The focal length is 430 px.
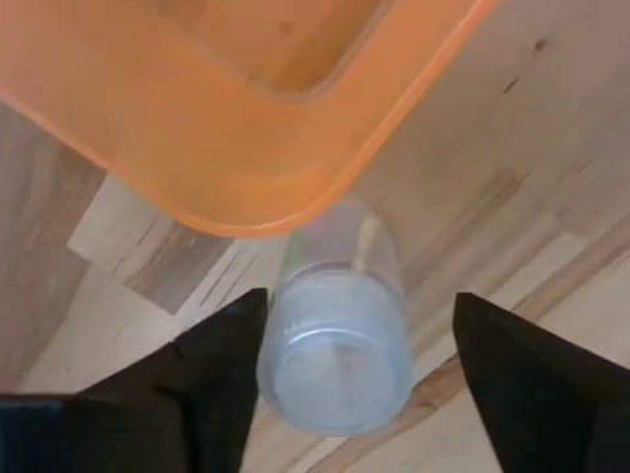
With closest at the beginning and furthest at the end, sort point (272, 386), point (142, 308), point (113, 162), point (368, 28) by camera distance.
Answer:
point (113, 162) < point (272, 386) < point (368, 28) < point (142, 308)

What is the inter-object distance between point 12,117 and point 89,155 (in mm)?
91

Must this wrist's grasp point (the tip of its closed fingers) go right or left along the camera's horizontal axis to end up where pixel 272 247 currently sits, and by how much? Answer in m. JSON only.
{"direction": "left", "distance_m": 0.028}

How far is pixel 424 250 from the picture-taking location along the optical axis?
13.9cm

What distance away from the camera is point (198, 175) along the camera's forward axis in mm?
77

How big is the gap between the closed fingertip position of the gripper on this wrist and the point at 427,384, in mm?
72

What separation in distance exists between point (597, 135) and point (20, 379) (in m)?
0.229

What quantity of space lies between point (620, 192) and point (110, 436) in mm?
144

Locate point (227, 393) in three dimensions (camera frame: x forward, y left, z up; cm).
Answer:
(7.8, 1.6, -2.9)

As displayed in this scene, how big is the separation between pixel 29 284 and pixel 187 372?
123 mm

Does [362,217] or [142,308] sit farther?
[142,308]

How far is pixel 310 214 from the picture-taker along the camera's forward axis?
2.64 inches

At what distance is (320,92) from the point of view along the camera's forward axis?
12.0 cm

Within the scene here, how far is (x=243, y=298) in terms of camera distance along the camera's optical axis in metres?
0.101

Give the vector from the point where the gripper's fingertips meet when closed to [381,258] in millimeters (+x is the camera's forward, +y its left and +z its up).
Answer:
(10, -5, 14)

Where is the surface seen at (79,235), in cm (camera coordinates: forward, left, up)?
(14.6, 8.0, 0.0)

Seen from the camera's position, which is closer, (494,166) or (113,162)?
(113,162)

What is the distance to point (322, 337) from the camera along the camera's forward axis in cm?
8.4

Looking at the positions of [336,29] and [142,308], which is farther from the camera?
[142,308]

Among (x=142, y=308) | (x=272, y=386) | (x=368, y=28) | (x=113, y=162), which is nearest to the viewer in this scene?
(x=113, y=162)

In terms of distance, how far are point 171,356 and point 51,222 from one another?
0.100 meters

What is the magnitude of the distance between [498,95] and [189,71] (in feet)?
0.273

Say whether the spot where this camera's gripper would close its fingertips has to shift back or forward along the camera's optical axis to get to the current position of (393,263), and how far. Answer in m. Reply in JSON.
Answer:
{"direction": "forward", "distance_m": 0.022}

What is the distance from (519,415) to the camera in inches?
2.92

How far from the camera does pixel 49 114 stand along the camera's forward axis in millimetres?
63

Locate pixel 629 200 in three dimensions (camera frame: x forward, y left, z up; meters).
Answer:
(0.126, -0.097, 0.011)

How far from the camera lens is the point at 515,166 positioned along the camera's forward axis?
4.93 inches
